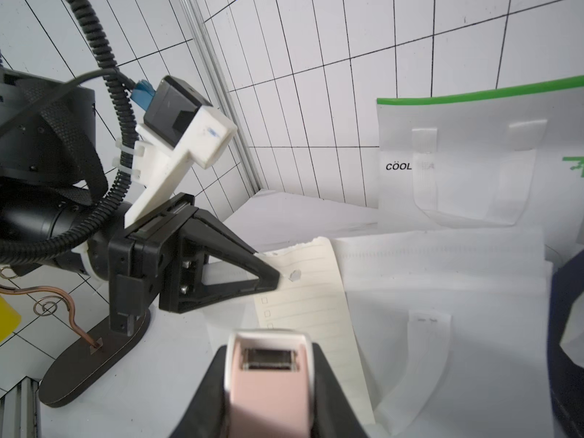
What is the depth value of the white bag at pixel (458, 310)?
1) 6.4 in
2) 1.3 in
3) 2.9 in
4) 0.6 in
1
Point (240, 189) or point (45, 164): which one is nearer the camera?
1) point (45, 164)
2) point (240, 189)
1
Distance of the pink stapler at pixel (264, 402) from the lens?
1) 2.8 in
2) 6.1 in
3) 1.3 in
1
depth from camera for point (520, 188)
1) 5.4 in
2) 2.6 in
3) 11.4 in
3
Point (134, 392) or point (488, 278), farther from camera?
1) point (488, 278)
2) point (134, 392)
2
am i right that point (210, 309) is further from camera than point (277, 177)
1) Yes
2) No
2
